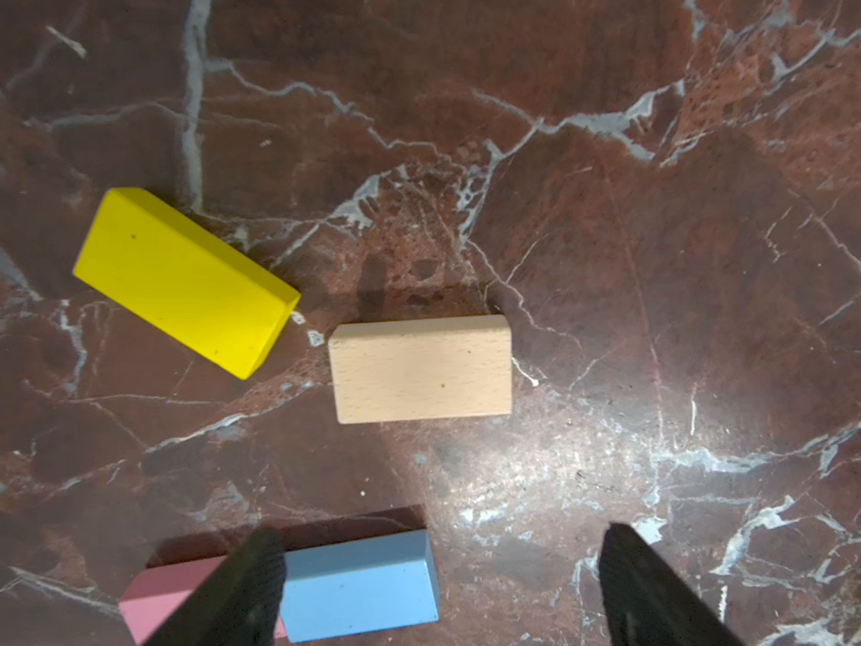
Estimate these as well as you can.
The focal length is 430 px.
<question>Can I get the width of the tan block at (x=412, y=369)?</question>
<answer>My estimate is 31 millimeters.</answer>
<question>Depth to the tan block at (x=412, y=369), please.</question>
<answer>It's roughly 140 millimeters from the lens.</answer>
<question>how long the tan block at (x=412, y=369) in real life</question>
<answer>Roughly 59 millimeters.</answer>
